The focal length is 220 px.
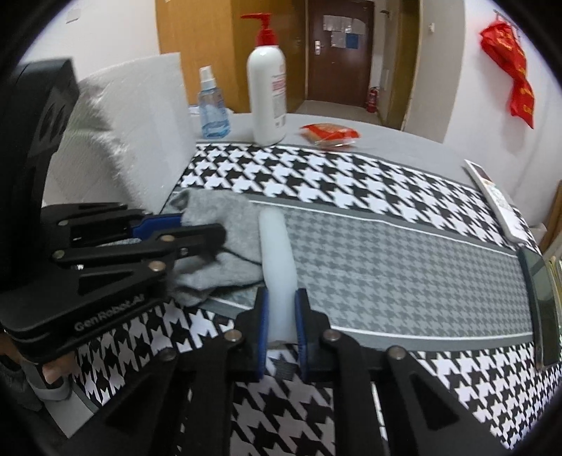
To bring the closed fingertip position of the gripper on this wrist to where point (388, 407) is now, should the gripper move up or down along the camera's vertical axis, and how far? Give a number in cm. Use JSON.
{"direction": "down", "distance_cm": 1.8}

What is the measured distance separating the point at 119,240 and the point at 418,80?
1993mm

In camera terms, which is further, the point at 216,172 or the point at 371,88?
the point at 371,88

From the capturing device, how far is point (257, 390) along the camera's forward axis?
0.333ft

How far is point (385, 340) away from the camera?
0.12 metres

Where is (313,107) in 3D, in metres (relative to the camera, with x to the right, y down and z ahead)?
(0.482, -1.966, 2.778)

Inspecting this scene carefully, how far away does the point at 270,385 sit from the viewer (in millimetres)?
104

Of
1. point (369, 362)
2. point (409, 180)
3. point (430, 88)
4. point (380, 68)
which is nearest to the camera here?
point (369, 362)

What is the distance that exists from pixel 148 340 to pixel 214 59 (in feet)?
4.85

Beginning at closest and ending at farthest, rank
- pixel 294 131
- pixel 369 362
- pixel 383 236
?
pixel 369 362 < pixel 383 236 < pixel 294 131

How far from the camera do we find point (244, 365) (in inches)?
2.53

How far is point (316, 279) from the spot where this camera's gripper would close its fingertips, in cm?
3.3

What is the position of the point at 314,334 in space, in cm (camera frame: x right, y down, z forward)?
(1.3, 3.9, 8.0)

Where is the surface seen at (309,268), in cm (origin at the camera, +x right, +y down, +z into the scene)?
(2.1, 2.2, 15.6)

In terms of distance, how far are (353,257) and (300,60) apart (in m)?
3.37

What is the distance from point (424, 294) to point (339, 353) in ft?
0.37

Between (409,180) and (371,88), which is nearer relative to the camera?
(409,180)

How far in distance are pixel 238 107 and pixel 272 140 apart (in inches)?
46.88

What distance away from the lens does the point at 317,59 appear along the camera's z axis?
2.50 m

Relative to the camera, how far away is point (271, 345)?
4.63 inches

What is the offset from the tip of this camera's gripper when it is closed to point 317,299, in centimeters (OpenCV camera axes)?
(2.3, 0.4, 1.1)

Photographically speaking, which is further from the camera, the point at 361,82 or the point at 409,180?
the point at 361,82

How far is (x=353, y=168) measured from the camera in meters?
0.25

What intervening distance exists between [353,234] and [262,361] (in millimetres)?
135

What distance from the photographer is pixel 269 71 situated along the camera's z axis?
205 mm

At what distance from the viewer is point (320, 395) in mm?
98

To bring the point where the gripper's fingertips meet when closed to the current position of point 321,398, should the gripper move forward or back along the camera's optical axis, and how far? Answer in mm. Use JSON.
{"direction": "back", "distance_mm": 32}
